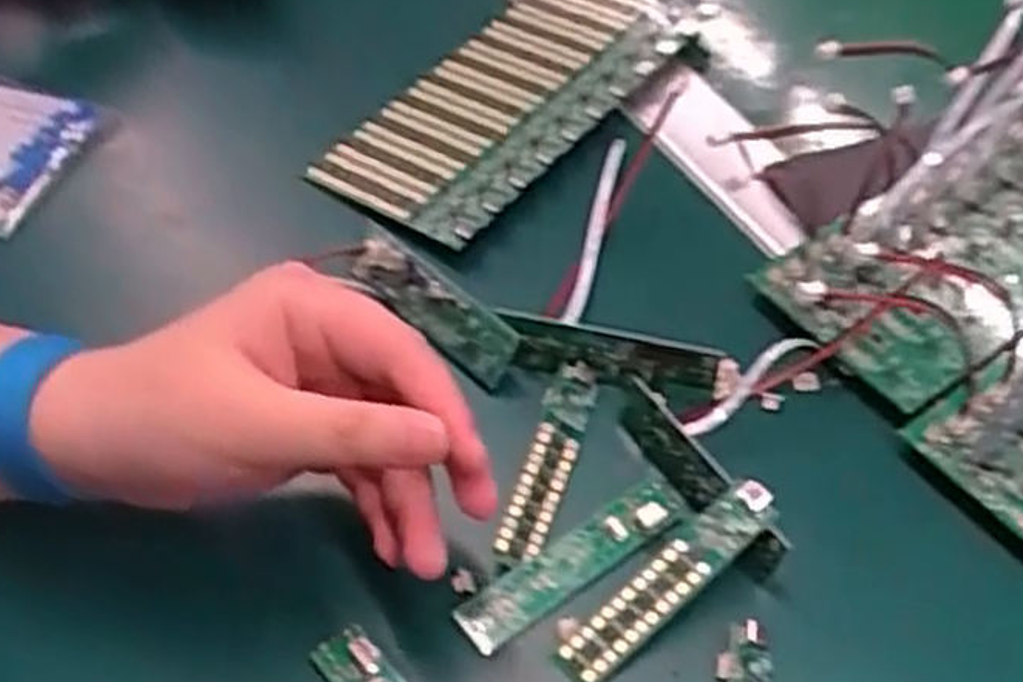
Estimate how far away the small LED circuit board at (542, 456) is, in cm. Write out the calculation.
Edge pixels: (582, 362), (507, 568)
Real span ~ 7.8 cm
Apparent span = sqrt((582 - 507)**2 + (568 - 362)**2) = 219 px
Focal length ~ 1200 px
Distance from the camera = focal length * real span / apparent span = 1200 * 7.8 / 219 = 42.7 cm
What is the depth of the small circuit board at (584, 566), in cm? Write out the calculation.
Edge pixels: (466, 637), (677, 492)
Real span ~ 8.5 cm
Apparent span = sqrt((677 - 466)**2 + (637 - 492)**2) = 256 px
Distance from the camera = focal length * real span / apparent span = 1200 * 8.5 / 256 = 39.8 cm
